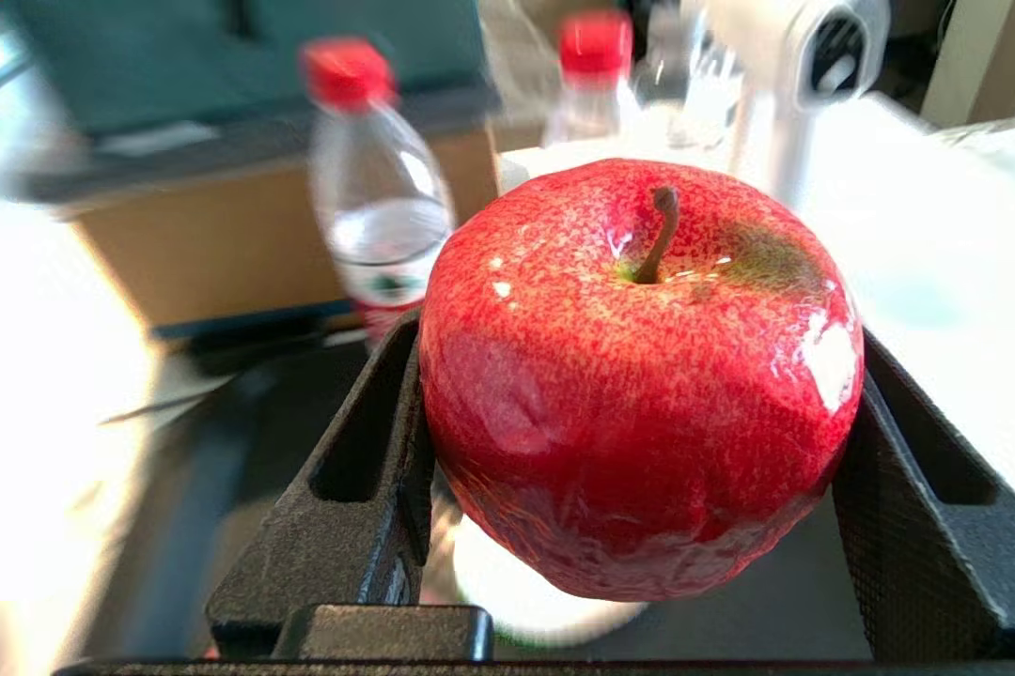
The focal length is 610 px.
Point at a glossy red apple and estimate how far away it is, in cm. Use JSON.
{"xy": [632, 395], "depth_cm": 6.9}
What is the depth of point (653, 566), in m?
0.080
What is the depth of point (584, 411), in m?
0.070
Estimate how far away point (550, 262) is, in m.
0.081
